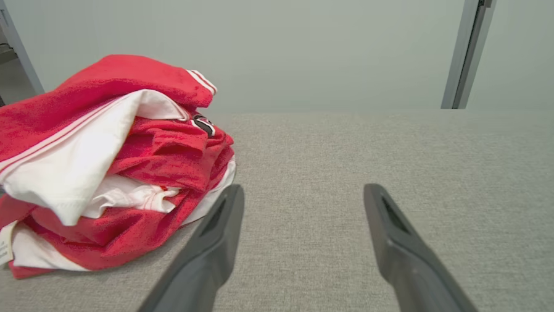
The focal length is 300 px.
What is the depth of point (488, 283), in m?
0.19
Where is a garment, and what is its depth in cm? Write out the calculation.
Pixel: (108, 132)
Edges: (54, 90), (132, 258)
Apparent span = sqrt((132 - 54)^2 + (258 - 90)^2) = 185 px
Real span ≈ 13.5 cm
Distance = focal length * real span / apparent span = 300 * 13.5 / 185 = 21.9 cm
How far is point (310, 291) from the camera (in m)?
0.19
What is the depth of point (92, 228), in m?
0.19
